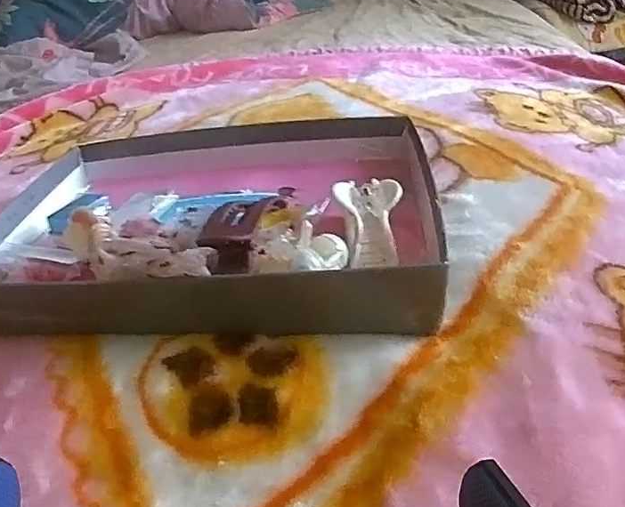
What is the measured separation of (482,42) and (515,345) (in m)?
0.817

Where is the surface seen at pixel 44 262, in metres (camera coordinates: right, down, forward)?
(-0.172, 0.003, 0.326)

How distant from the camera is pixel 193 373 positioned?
25.9 centimetres

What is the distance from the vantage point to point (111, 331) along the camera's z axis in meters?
0.288

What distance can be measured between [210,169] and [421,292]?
0.269m

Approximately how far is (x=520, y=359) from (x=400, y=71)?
539 millimetres

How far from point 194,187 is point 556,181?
0.293 meters

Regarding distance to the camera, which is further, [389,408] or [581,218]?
[581,218]

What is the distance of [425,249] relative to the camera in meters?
0.332

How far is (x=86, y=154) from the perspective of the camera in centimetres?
47.5

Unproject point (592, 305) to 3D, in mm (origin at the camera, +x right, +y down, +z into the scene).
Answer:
(154, 24, 272)

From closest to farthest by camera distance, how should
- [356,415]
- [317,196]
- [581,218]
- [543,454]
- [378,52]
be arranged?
[543,454], [356,415], [581,218], [317,196], [378,52]

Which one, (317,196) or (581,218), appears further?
(317,196)

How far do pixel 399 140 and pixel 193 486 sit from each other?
0.330 m

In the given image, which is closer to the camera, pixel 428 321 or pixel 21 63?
pixel 428 321

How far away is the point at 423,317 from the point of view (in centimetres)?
26.8

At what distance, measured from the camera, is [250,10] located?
121.3 centimetres

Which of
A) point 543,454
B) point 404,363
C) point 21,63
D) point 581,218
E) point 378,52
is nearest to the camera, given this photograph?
point 543,454

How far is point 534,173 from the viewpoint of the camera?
1.369 ft

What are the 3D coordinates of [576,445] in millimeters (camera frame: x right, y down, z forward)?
(115, 77, 203)

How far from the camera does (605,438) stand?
0.667ft

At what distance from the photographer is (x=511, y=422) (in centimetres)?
21.8

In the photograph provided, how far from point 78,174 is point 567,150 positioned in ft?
1.462
